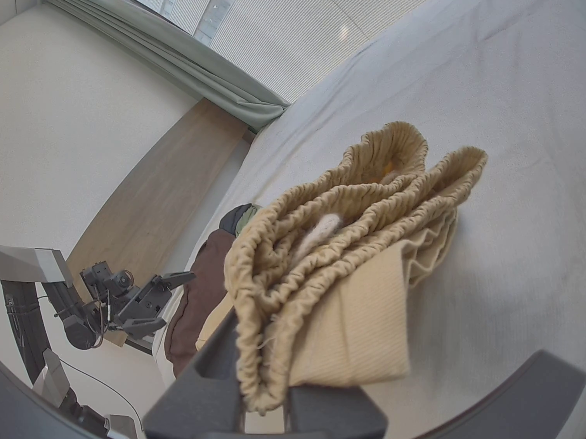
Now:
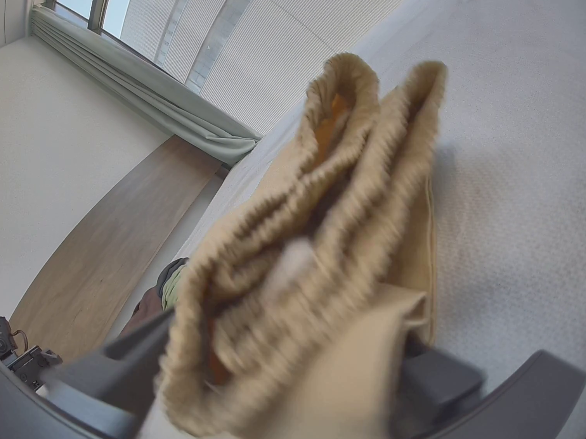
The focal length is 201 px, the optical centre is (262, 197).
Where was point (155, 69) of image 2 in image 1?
[184, 33]
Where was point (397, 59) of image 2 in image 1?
[426, 74]
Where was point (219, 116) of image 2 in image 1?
[250, 83]
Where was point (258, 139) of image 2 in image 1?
[285, 106]
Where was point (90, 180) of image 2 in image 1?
[127, 141]
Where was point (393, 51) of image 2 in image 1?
[423, 63]
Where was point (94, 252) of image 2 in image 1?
[140, 208]
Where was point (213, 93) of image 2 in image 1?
[243, 60]
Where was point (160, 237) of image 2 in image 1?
[198, 192]
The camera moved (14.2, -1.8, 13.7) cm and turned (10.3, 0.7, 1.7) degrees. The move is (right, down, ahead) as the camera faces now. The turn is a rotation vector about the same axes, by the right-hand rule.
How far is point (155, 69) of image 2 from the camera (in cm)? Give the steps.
In image 1: (184, 33)
Lens distortion: too large to triangulate
Depth ~ 99.2 cm
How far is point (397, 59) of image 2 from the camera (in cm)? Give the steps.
In image 1: (426, 74)
Lens distortion: too large to triangulate
Depth ~ 20.7 cm
